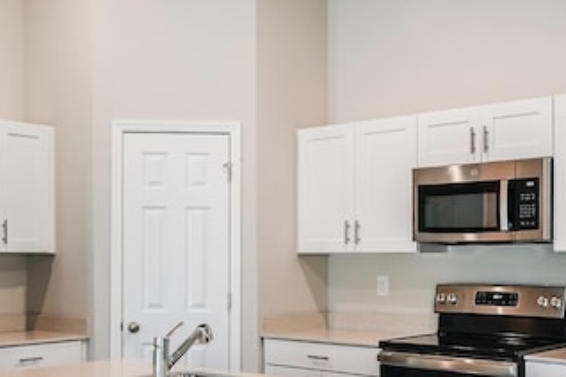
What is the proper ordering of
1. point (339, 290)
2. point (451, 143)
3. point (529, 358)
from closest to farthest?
1. point (529, 358)
2. point (451, 143)
3. point (339, 290)

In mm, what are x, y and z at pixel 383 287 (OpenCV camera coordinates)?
(590, 580, 4917)

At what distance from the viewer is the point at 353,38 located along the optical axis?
5150 mm

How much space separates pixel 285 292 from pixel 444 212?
1.14 meters

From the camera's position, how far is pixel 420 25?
4836mm

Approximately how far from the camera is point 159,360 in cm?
258

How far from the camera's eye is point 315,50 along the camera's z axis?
17.0 ft

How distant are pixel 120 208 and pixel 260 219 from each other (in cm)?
79

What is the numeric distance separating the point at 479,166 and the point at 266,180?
128 centimetres

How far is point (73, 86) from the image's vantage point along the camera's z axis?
482cm

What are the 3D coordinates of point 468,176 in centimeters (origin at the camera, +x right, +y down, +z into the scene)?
(91, -5, 414)

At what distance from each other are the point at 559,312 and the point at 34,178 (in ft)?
9.64

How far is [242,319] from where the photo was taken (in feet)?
15.4

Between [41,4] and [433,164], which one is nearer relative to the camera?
[433,164]

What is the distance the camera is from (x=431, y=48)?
4796mm

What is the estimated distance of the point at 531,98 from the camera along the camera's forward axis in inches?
168

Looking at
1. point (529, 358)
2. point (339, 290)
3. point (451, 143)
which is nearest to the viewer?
point (529, 358)

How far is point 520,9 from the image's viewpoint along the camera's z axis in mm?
4464

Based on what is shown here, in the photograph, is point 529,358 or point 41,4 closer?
point 529,358

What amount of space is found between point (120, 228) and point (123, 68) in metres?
0.88

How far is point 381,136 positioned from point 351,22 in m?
0.91

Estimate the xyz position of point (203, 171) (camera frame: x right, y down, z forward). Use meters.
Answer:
(-0.44, -0.09, 4.74)
